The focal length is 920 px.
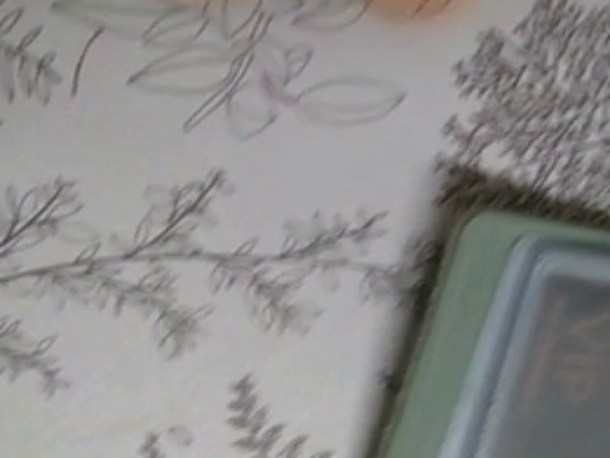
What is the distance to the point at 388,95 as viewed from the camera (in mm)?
170

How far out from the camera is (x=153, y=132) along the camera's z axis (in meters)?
0.160

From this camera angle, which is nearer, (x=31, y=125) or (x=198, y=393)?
(x=31, y=125)

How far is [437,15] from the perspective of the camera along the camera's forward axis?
0.169 metres

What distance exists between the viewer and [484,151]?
0.589 ft

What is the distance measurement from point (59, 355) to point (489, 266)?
80 mm

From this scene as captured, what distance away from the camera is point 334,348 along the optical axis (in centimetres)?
18.1

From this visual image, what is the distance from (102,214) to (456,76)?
0.232ft

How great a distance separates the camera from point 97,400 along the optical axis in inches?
6.69

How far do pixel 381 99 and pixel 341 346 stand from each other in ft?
0.161

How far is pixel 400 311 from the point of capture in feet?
0.602

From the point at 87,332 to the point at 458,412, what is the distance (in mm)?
71

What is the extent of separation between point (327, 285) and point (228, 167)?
0.031m

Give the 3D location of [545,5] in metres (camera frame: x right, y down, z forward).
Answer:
(0.047, -0.044, 0.175)

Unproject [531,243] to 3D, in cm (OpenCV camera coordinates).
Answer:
(4.4, 0.3, 17.6)

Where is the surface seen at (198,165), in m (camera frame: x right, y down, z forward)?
(-0.019, -0.011, 0.164)

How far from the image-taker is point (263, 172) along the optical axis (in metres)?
0.168

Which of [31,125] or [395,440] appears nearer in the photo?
[31,125]

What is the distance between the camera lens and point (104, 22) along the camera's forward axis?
152 mm
